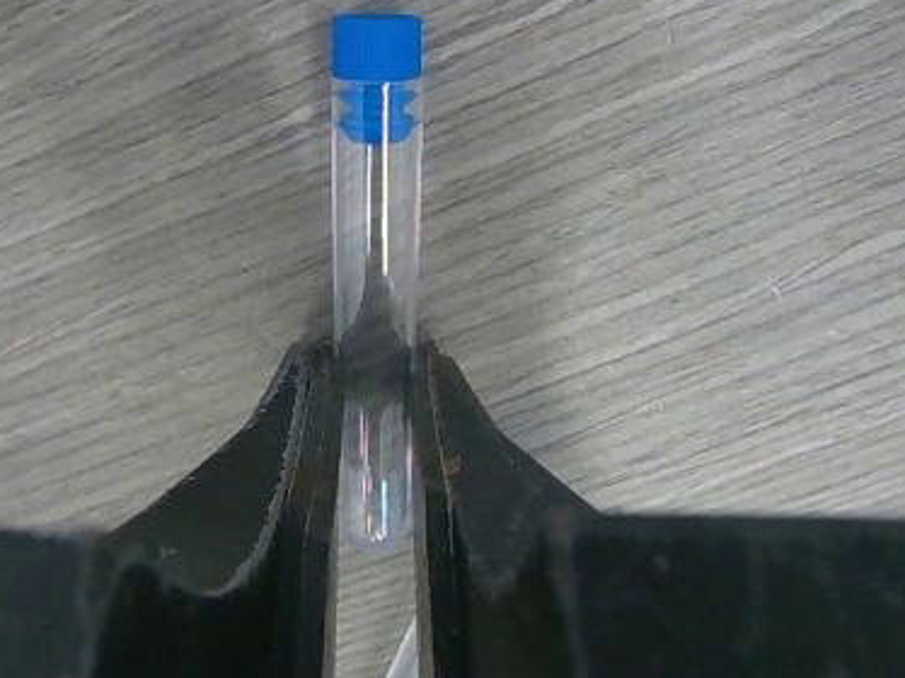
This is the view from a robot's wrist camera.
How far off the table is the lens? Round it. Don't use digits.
fourteen centimetres
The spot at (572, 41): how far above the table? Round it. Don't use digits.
zero centimetres
